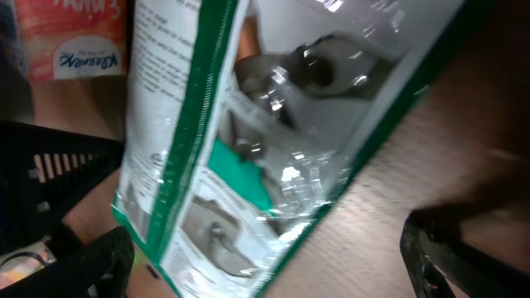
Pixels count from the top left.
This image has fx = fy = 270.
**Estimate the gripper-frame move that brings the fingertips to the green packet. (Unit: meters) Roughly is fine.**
Right: 0.01 m; up: 0.05 m; forward: 0.03 m

